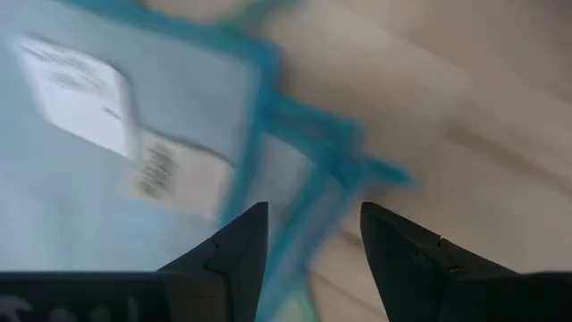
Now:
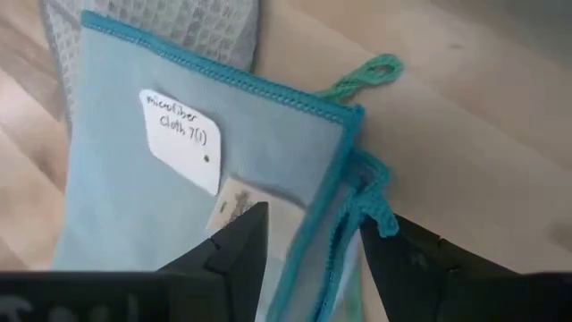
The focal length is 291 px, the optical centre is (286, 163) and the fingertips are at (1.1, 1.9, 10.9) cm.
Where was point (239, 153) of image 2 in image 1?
[147, 103]
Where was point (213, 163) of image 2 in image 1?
[121, 117]
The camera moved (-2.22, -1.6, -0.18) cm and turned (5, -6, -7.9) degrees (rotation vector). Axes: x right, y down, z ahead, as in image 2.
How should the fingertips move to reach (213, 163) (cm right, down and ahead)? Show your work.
Match in image 1: (121, 117)
Lens distortion: small
Without the rotation = (121, 117) rotated by (-5, 6, 7.9) degrees = (166, 126)
Parallax in x = 166 − 213 = -47 px
Pixels from centre = 166 − 286 = -120 px
Depth = (focal length × move right − pixels from centre × move ahead) / parallax = (291 × (-2.22) − (-120) × (-0.18)) / (-47) = (-646.02 − 21.6) / (-47) = -667.62 / (-47) = 14.2 cm
Right of the camera = (x − centre x) × depth / focal length = (213 − 286) × 14.2 / 291 = -3.6 cm
Down from the camera = (y − centre y) × depth / focal length = (163 − 163) × 14.2 / 291 = 0.0 cm
Offset = (right, down, depth) − fingertips = (-3.6, 0.0, 14.2) − (1.1, 1.9, 10.9) = (-4.7, -1.9, 3.3) cm
Between the fingers? no
